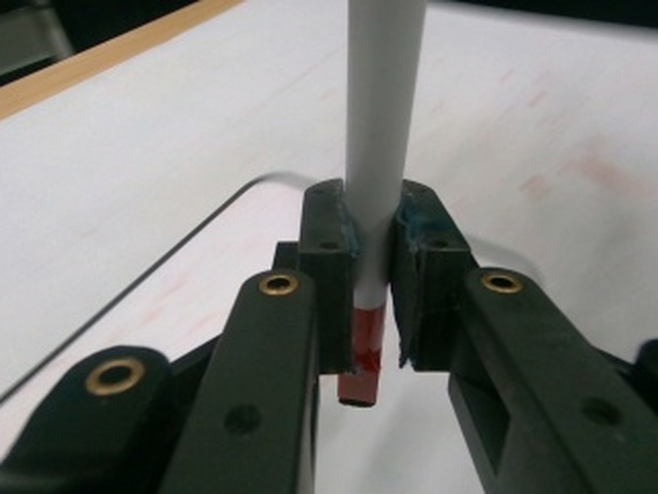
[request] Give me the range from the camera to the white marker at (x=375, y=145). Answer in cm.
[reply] About 8.3 centimetres
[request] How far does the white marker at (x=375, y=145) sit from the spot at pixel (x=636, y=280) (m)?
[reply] About 0.172 metres
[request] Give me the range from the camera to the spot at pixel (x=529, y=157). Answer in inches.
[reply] About 10.2 inches
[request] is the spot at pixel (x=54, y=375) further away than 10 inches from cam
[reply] No
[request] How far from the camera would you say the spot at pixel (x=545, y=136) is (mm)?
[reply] About 272 millimetres
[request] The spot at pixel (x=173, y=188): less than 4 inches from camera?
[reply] No
